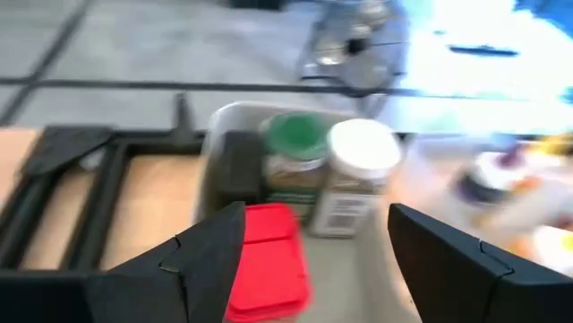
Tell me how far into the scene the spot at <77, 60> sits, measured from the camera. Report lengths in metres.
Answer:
The depth is 1.694 m.
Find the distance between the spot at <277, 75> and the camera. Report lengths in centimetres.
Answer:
Roughly 187.3 cm.
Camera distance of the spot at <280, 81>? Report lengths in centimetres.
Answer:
The spot at <280, 81> sits about 184.1 cm away.
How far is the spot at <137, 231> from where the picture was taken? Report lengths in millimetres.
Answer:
The depth is 245 mm.
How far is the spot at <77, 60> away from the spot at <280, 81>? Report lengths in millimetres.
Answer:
It comes to 1210 mm.
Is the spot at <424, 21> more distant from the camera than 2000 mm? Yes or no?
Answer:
Yes.
